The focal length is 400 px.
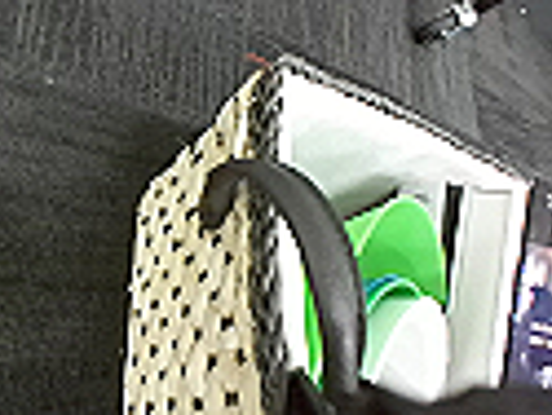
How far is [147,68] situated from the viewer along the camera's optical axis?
0.404m

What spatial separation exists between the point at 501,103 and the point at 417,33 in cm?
38.1

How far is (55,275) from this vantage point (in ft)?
0.996

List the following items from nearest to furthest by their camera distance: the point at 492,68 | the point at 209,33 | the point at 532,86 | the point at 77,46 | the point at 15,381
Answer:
the point at 15,381 < the point at 77,46 < the point at 209,33 < the point at 492,68 < the point at 532,86

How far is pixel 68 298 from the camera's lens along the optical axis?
1.003 ft

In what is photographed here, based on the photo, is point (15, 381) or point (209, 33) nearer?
point (15, 381)

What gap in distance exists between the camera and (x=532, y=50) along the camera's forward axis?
1.328 metres

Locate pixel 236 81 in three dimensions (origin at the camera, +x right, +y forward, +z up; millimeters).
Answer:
(-49, 481, 152)

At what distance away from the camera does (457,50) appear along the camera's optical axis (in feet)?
3.094

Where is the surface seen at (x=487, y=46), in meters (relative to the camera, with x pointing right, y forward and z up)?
(0.542, 1.077, 0.415)

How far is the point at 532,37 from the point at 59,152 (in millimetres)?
1530

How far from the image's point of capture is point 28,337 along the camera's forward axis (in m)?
0.282

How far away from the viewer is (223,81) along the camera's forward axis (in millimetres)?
466

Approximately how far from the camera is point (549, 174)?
45.91 inches

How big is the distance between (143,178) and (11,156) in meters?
0.111

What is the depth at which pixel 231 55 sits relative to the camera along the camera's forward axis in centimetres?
48.6

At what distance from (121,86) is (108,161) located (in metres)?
0.081

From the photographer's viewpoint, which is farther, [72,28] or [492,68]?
[492,68]

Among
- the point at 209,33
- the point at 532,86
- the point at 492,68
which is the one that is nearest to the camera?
the point at 209,33

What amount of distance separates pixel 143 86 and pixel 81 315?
0.755 ft

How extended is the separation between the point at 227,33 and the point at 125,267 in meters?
0.316

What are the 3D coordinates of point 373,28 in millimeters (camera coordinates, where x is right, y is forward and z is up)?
(169, 723, 315)

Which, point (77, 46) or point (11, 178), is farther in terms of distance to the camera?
point (77, 46)
